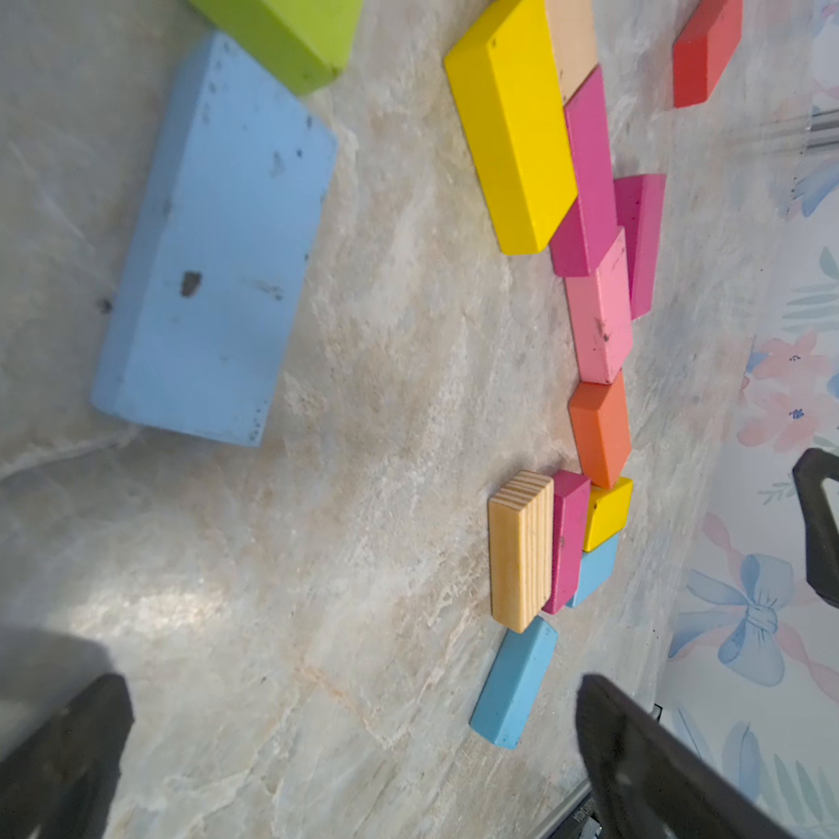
(1) I'm curious how wide the pale blue block is.
Solution: 0.030 m.
(2) From end to end, how long is the pale blue block?
Solution: 0.058 m.
(3) The pale blue block is how far from the camera?
Solution: 0.078 m.
